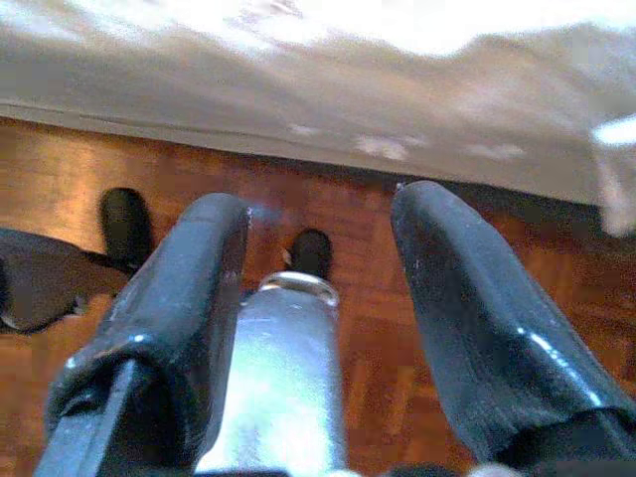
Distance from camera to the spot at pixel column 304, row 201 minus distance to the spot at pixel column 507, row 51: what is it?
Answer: 0.445 m
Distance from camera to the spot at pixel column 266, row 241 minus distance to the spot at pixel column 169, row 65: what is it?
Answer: 0.435 m
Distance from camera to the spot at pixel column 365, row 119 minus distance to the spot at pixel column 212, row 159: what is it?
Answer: -0.381 m
